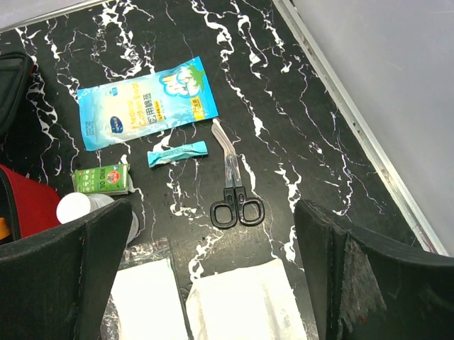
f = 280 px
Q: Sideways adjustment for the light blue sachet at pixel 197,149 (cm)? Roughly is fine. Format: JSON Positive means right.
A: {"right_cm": -3}
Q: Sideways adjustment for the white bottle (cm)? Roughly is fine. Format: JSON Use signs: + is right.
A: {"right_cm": -12}
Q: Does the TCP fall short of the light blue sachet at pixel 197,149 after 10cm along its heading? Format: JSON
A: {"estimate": true}
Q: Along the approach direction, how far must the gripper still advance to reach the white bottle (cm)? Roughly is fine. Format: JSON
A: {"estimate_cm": 5}
